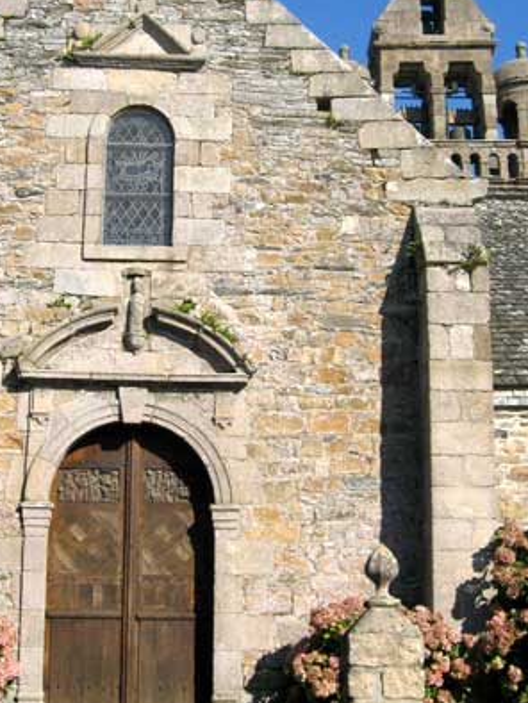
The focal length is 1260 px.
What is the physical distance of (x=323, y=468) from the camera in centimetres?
1129

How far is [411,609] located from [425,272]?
2899 mm

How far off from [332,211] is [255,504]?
276 centimetres

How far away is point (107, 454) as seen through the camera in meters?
11.4

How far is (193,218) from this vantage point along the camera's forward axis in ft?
38.0

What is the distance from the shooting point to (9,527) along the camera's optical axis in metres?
11.0

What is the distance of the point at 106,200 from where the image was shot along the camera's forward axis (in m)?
11.7

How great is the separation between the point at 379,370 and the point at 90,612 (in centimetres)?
330

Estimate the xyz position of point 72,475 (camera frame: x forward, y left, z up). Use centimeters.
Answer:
(1135, 170, -110)

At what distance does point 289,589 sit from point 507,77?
2204 cm

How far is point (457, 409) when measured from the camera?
11.0 m

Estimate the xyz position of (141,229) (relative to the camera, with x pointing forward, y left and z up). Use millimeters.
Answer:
(11674, 1134, 1133)

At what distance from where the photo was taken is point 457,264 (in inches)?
442

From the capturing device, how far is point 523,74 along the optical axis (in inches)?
1202

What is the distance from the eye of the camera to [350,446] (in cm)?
1134

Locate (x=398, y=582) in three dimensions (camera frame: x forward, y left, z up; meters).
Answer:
(11.24, -1.17, -2.00)

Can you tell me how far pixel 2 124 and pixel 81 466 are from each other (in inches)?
127

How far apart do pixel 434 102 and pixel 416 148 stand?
14464mm
